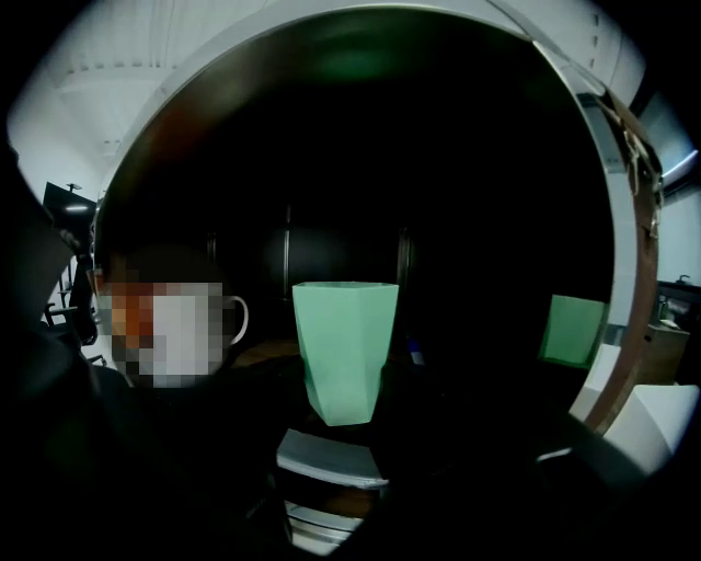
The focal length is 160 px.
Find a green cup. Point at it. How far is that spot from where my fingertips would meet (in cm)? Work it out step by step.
Where the fingertips would meet: at (337, 357), depth: about 10.7 cm
Green cup: at (344, 320), depth: about 8.2 cm
Forward = object depth - fingertip depth = 8.2 - 10.7 = -2.5 cm
Right of the fingertips: about 0.5 cm
Down from the fingertips: about -3.2 cm
Straight-line distance = sqrt(forward^2 + right^2 + down^2) = sqrt((-2.5)^2 + 0.5^2 + (-3.2)^2) = 4.1 cm
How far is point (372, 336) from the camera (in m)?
0.09
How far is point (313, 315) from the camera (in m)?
0.09
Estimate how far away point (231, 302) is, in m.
0.17
